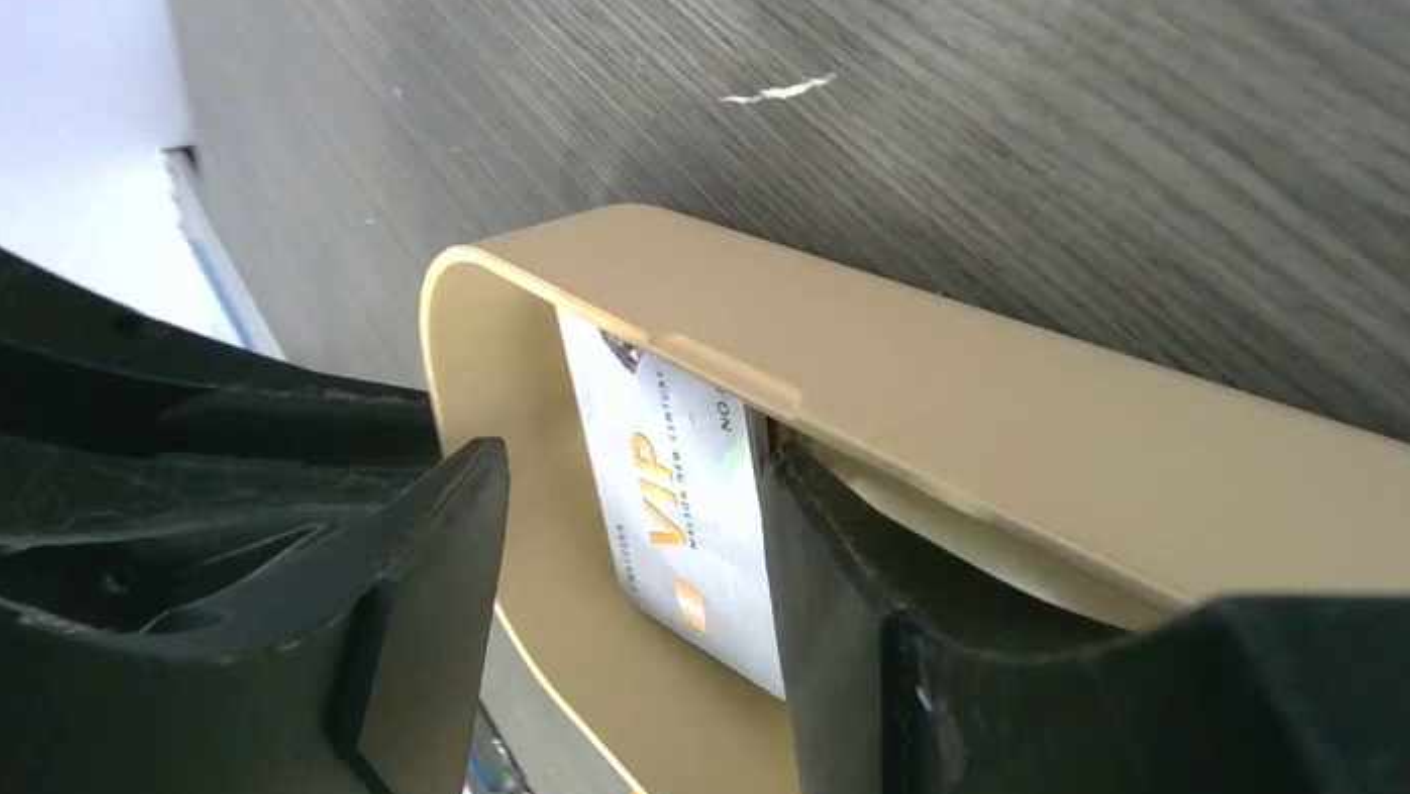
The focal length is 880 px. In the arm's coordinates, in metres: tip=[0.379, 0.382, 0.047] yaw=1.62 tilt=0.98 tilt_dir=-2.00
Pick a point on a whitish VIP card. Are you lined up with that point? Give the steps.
Whitish VIP card: pixel (671, 429)
Going straight down, the gripper lands at: (669, 438)
Error right in the image: about 0.000 m
Error up in the image: about 0.002 m
Image right, in the arm's axes = (cos(yaw), sin(yaw)) = (cos(1.62), sin(1.62)) = (-0.049, 0.999)
Image up, in the arm's axes = (-sin(yaw), cos(yaw)) = (-0.999, -0.049)
Move = error right * image right + error up * image up = 0.000 * (-0.049, 0.999) + 0.002 * (-0.999, -0.049) = (-0.002, 0.000) m
Target = tip + move = (0.379, 0.382) + (-0.002, 0.000) = (0.377, 0.382) m
Distance to move = sqrt((-0.002)^2 + 0.000^2) = 0.002 m
Lined up (within 0.02 m)? 0.002 < 0.02, so yes
